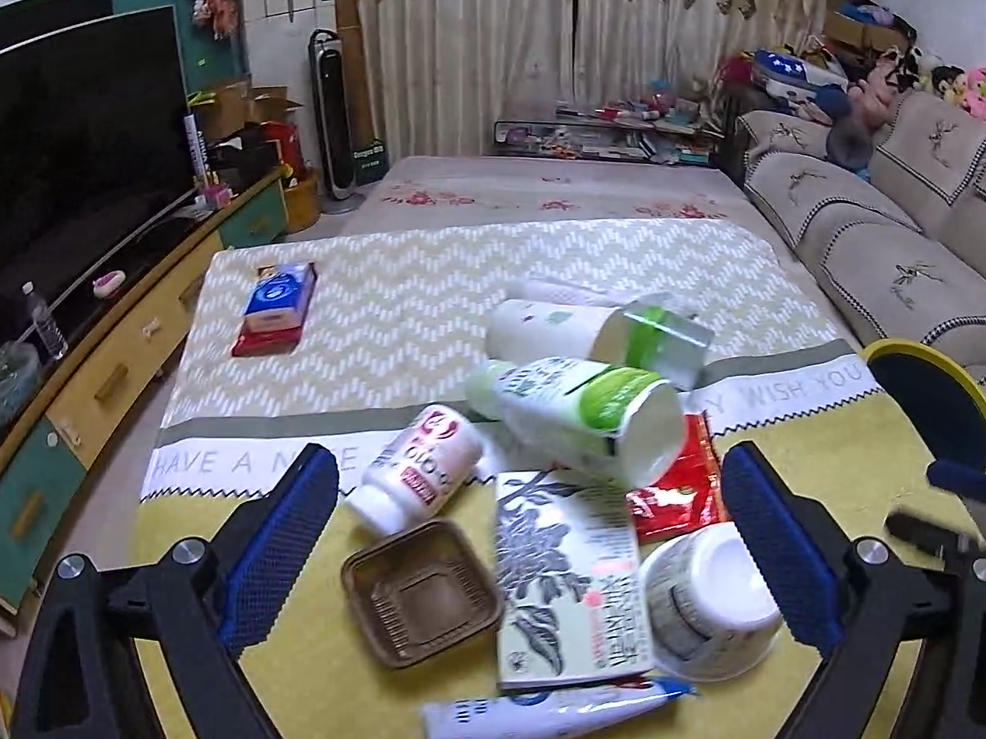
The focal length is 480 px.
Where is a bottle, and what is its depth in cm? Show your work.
Position in the image: (430, 458)
Edge pixels: (387, 445), (446, 500)
Size in pixels = √((446 - 387)² + (500 - 445)²) = 81 px
Physical size ≈ 4.5 cm
Depth = focal length · physical size / size in pixels = 480 · 4.5 / 81 = 26.7 cm
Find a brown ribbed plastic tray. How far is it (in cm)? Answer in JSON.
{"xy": [421, 591], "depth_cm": 22.6}
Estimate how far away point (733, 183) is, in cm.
224.1
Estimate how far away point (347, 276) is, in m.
0.466
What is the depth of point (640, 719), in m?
0.169
